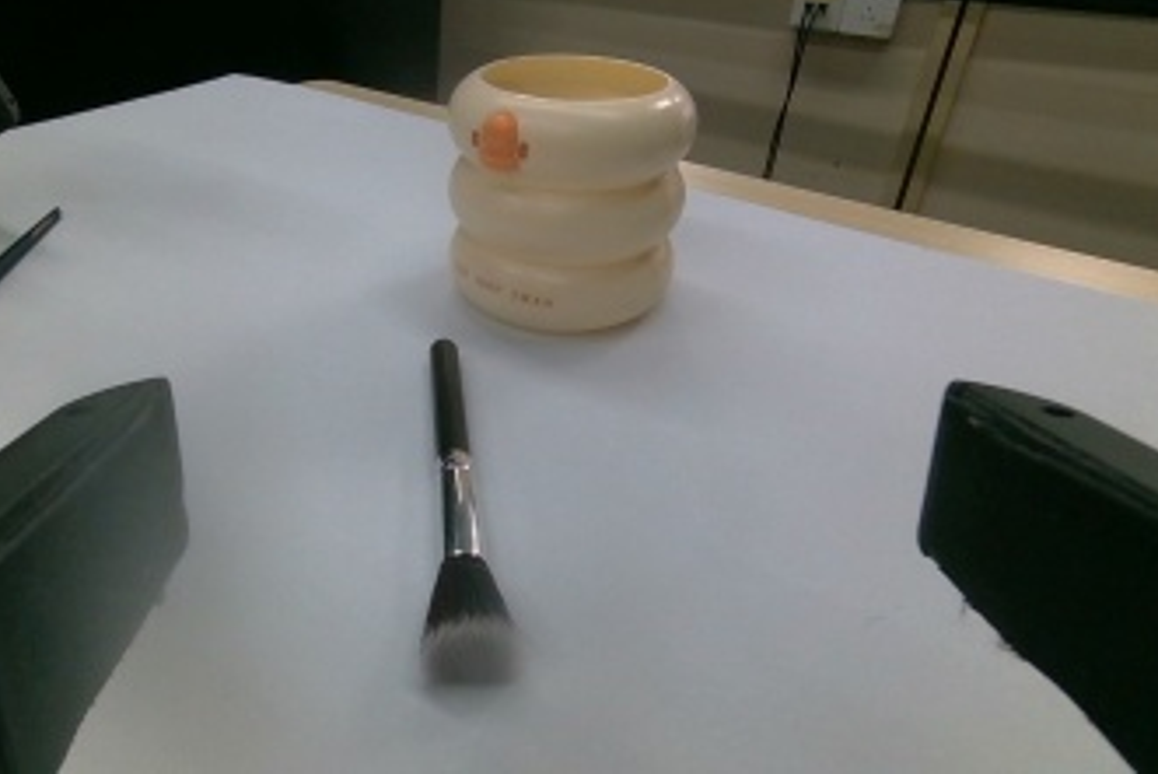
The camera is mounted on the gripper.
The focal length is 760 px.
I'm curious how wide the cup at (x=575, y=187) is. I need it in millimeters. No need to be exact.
Maybe 95 millimeters.
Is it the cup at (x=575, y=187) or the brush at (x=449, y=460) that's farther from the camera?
The cup, I'd say.
